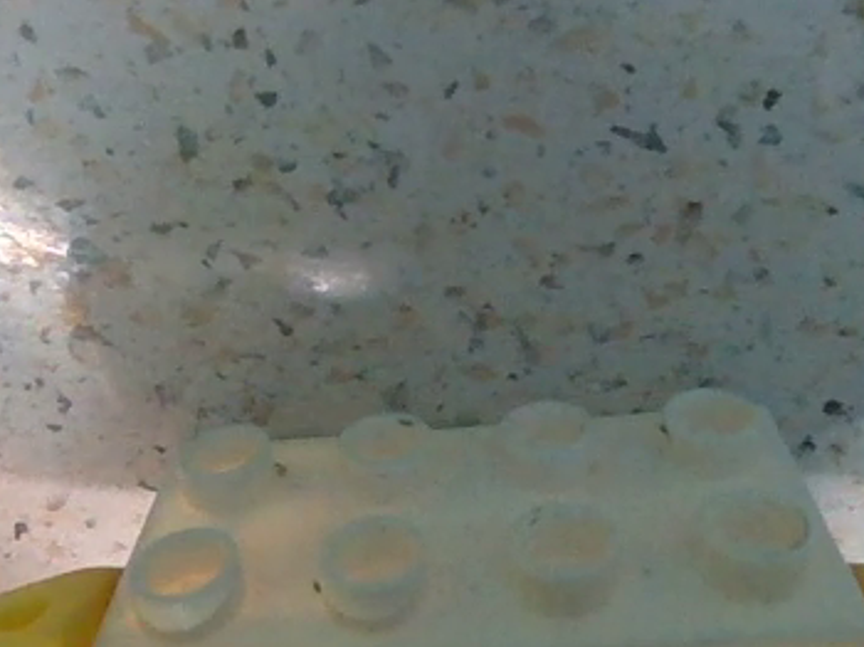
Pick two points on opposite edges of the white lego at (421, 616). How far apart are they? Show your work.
True size ≈ 6.2 cm
Edges: (98, 642), (854, 582)
Size in pixels = √((854 − 98)² + (642 − 582)²) = 758 px
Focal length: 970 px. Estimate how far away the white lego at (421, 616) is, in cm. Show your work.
Distance = focal length × true size ÷ size in pixels = 970 × 6.2 ÷ 758 = 7.9 cm
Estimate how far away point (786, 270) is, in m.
0.096
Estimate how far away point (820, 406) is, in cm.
10.3
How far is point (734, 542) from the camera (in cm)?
8.0
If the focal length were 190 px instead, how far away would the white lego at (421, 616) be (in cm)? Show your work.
Distance = focal length × true size ÷ size in pixels = 190 × 6.2 ÷ 758 = 1.6 cm
